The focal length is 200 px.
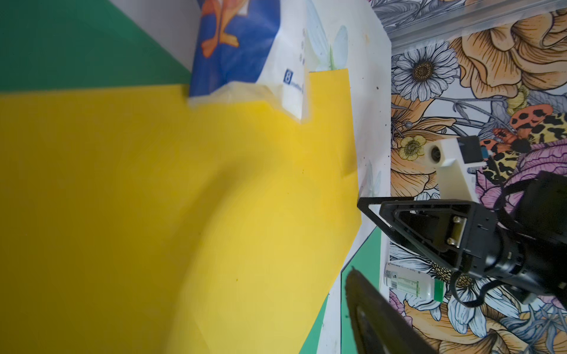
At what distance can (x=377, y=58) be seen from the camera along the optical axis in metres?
0.357

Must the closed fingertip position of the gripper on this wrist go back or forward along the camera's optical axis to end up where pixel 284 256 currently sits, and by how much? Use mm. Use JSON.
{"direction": "forward", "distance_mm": 52}

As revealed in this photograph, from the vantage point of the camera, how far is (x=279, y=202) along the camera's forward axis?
14.0cm

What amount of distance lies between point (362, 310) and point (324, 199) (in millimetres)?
133

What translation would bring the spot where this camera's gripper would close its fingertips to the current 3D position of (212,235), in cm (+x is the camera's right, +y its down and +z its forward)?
(-3.4, -1.9, 0.7)

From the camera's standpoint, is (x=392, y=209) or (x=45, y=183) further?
(x=392, y=209)

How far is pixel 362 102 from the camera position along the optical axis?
0.295 meters

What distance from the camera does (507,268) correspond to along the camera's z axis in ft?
0.667

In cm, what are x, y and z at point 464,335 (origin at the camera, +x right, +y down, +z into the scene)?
(47.5, 39.0, 50.4)

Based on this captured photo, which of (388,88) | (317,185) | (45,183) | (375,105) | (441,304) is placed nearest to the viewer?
(45,183)

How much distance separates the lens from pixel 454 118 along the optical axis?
44.4 centimetres

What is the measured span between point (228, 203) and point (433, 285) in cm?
50.9

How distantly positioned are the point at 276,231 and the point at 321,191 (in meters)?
0.073

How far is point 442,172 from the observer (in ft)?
0.826

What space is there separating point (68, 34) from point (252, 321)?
0.502ft

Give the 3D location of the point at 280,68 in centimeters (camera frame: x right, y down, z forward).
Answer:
(0.1, -4.3, 8.9)

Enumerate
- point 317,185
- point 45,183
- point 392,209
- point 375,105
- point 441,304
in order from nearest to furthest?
1. point 45,183
2. point 317,185
3. point 392,209
4. point 375,105
5. point 441,304

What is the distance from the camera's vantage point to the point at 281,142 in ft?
0.456

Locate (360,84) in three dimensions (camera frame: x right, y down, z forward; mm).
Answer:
(118, -116, 283)

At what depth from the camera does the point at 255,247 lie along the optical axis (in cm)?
12.5

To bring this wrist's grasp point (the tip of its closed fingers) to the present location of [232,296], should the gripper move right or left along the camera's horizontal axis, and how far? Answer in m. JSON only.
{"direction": "left", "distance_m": 0.026}

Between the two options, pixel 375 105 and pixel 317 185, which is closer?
pixel 317 185

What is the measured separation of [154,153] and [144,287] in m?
0.051

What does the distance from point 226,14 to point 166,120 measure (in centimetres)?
4.5

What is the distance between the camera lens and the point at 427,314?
1.803ft

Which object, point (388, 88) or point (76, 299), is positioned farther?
point (388, 88)

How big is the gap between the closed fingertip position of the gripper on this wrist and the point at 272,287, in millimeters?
51
